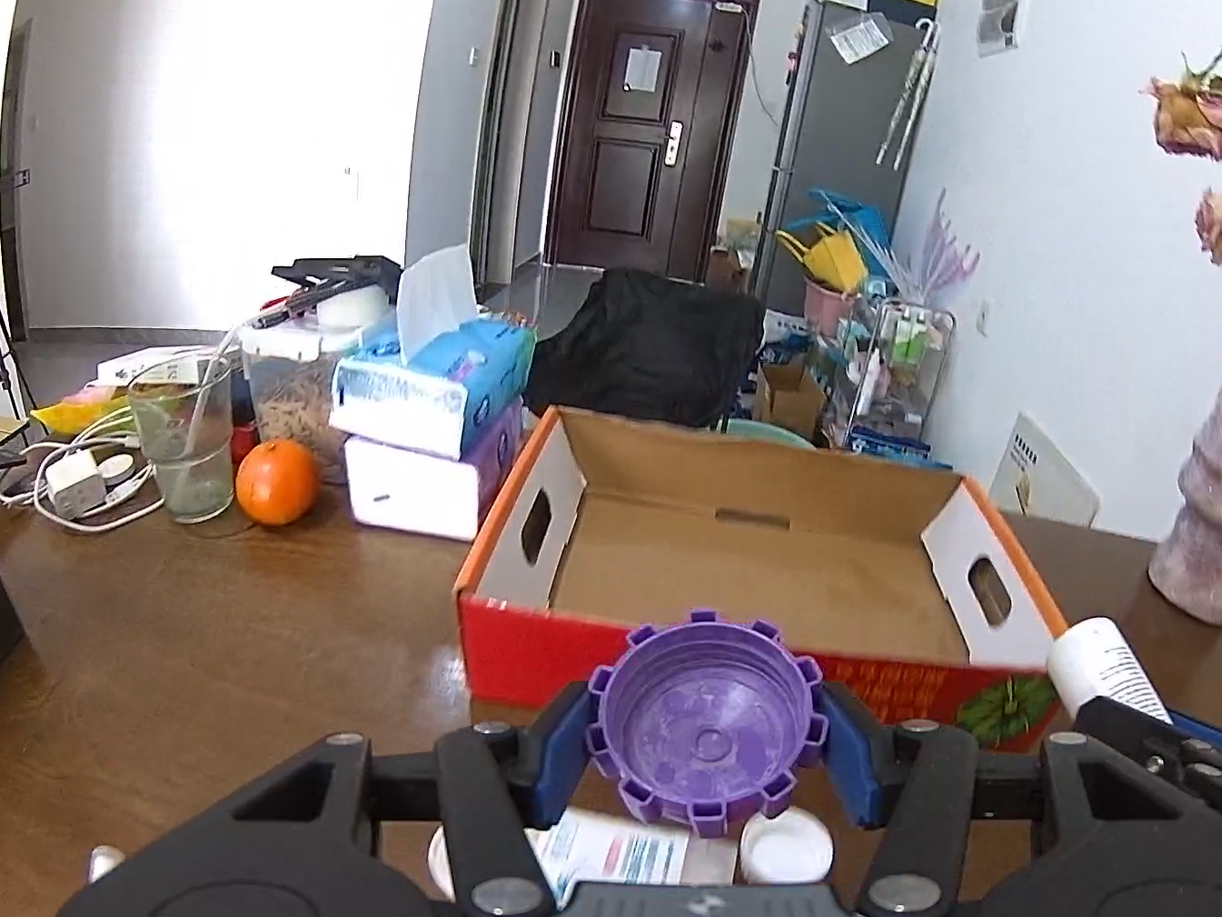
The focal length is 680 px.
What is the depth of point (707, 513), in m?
0.527
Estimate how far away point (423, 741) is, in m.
0.305
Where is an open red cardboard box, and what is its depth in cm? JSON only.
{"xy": [759, 551], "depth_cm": 50.0}
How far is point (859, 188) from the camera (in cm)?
264.6
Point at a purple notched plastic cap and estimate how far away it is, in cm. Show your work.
Location: (707, 725)
Endpoints: (589, 698), (822, 750)
Size in pixels = sqrt((822 - 589)^2 + (750 - 698)^2) = 239 px
True size ≈ 4.9 cm
Depth = focal length * true size / size in pixels = 680 * 4.9 / 239 = 13.9 cm
